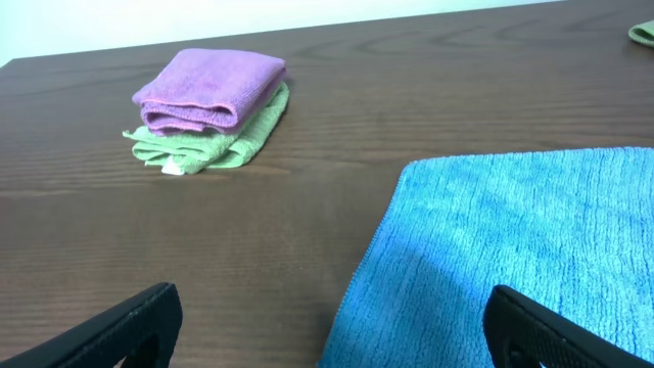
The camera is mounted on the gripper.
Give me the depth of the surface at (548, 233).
24.7 cm
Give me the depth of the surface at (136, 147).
32.2 cm
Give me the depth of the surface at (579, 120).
33.4 cm
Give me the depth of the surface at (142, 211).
30.0 cm
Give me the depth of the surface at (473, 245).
24.0 cm
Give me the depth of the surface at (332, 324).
21.6 cm
